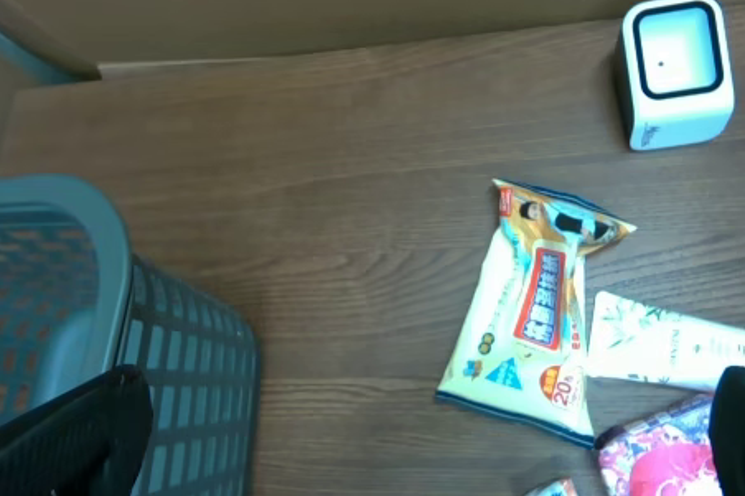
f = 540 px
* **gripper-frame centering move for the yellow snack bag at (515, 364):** 0.08 m to the right, 0.25 m down.
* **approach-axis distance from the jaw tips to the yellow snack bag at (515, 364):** 0.29 m.
